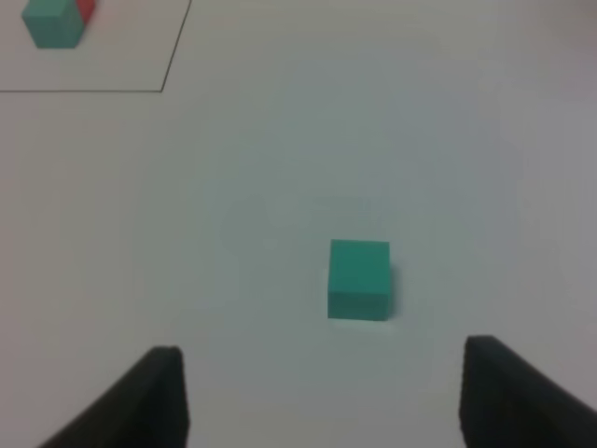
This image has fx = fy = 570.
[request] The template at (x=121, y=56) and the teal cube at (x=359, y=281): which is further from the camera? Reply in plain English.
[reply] Out of the template at (x=121, y=56) and the teal cube at (x=359, y=281), the one further from the camera is the template.
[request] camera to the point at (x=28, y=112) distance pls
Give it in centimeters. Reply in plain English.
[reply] From the viewpoint of this photo, the point at (x=28, y=112) is 52.4 centimeters away.
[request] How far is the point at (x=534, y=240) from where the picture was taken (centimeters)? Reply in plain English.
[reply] Looking through the camera, the point at (x=534, y=240) is about 42.4 centimeters away.
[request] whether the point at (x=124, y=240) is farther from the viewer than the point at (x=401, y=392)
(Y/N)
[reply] Y.
